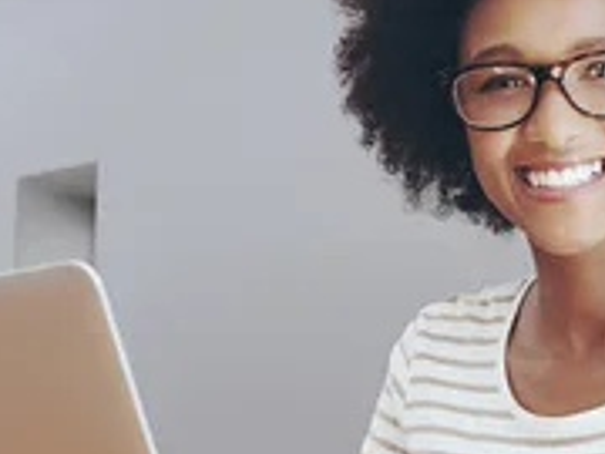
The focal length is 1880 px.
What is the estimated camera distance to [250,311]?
11.1ft

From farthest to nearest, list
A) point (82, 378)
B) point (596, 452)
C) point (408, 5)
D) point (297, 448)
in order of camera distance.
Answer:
point (297, 448) > point (408, 5) > point (596, 452) > point (82, 378)

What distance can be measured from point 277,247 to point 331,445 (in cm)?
38

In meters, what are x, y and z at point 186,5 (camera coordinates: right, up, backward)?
(-0.22, 0.42, -3.61)

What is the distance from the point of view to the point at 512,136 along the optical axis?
1425mm

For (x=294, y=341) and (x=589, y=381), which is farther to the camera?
(x=294, y=341)

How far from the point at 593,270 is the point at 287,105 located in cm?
195

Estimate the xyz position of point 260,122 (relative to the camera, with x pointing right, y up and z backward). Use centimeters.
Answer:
(-7, 19, -342)

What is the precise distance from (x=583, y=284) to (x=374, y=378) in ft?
5.57

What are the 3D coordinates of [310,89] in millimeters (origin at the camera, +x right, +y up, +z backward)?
(16, 243, -3339)

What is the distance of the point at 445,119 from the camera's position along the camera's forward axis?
5.52 ft

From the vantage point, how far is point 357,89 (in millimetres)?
1715

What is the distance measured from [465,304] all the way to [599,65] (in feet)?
0.83

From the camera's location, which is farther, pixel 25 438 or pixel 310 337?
pixel 310 337

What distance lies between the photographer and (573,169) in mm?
1414

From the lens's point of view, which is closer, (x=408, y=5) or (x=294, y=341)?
(x=408, y=5)

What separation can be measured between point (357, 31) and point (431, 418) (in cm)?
41

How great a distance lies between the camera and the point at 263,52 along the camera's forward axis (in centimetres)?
344

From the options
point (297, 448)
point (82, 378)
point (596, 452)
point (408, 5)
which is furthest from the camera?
point (297, 448)

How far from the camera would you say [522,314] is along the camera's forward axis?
4.99 feet

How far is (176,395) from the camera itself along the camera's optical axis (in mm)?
3493

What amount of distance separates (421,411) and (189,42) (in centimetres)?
219

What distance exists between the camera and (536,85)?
1415 mm
